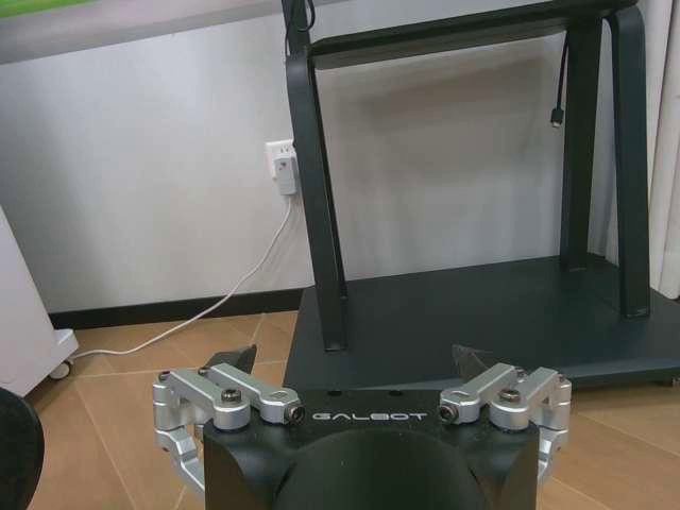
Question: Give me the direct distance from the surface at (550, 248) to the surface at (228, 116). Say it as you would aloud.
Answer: eighty-three centimetres

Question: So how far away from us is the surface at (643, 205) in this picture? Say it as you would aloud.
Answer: sixty-eight centimetres

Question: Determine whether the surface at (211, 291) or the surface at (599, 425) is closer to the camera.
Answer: the surface at (599, 425)

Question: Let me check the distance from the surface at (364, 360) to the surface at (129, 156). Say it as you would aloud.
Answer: seventy-five centimetres

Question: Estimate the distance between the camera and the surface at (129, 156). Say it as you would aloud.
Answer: one hundred centimetres

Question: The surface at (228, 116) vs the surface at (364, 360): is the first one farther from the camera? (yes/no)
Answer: yes

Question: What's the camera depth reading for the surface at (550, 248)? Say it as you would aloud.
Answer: one hundred one centimetres

